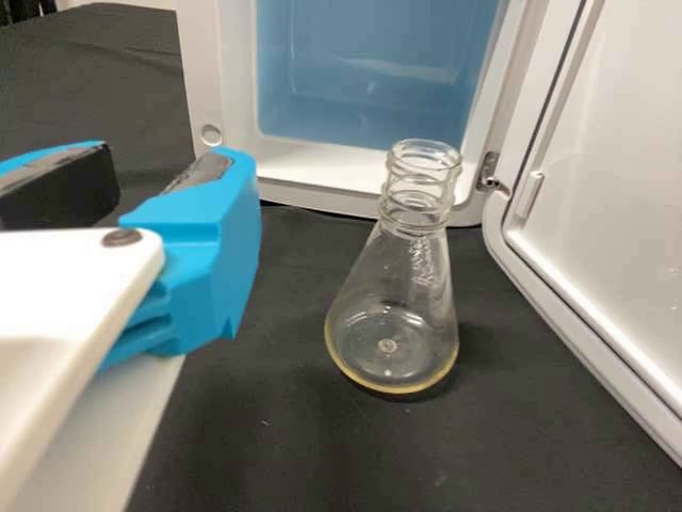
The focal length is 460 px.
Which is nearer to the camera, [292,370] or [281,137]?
[292,370]

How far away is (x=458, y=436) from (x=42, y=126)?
0.538 m

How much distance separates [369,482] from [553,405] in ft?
0.404

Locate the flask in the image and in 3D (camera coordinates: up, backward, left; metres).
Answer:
(394,309), at (-0.029, -0.256, -0.032)

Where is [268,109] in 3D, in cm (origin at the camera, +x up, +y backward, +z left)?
(15.4, -48.5, 7.1)

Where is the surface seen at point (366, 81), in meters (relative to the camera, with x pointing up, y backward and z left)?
(0.202, -0.536, -0.034)

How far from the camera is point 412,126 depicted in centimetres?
52.1

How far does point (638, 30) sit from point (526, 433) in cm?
22.7

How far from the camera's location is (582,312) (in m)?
0.297

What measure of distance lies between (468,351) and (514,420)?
52mm

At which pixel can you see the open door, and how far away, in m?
[607, 213], 0.278 m

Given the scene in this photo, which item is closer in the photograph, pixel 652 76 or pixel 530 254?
pixel 652 76

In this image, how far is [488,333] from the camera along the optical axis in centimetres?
32.0

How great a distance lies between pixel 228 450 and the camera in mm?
242

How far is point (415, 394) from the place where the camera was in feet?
0.909

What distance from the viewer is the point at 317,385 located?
276mm

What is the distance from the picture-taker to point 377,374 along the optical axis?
0.267 metres

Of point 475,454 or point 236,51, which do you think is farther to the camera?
point 236,51

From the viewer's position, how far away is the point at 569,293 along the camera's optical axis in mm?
306
